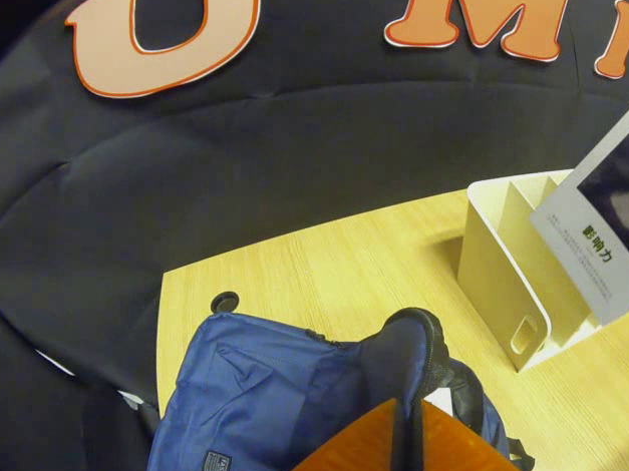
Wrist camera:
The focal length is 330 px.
1. Okay, the spot at 163,221 versus the spot at 200,359: which one's closer to the camera?
The spot at 200,359
2. Is it the spot at 479,112 or the spot at 548,403 that's closer to the camera?
The spot at 548,403
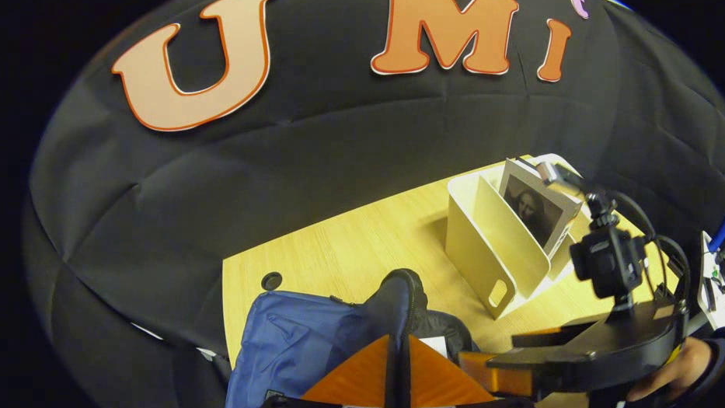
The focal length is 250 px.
3. Okay, the spot at 355,163 versus the spot at 374,216: which one's closer to the camera?
The spot at 355,163
4. Is it the spot at 534,221 or the spot at 420,182 that's closer to the camera?
The spot at 534,221
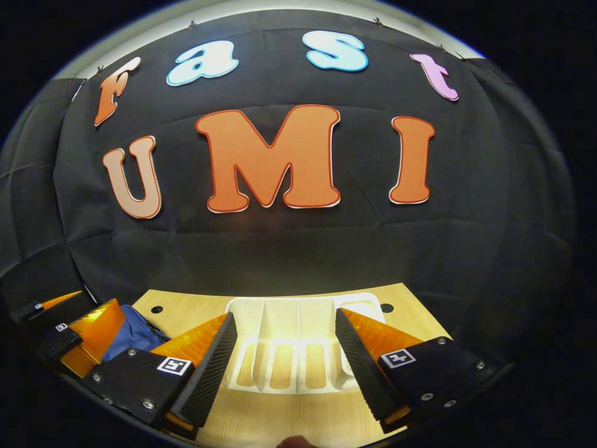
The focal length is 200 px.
5. Okay, the spot at 379,125 versus the spot at 379,318: which one's closer to the camera?
The spot at 379,318
